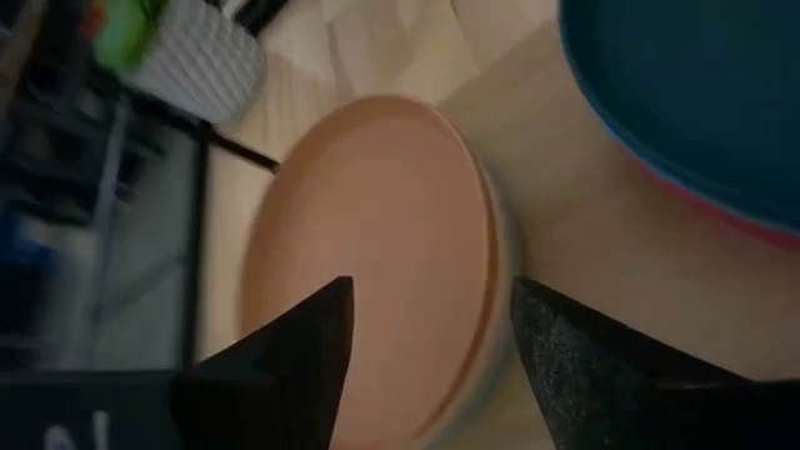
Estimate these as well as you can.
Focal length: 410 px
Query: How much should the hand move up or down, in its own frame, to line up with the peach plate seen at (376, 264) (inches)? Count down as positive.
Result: 1.6
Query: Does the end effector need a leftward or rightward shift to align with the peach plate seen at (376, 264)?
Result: left
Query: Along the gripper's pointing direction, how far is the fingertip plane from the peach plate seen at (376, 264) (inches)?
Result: 4.4
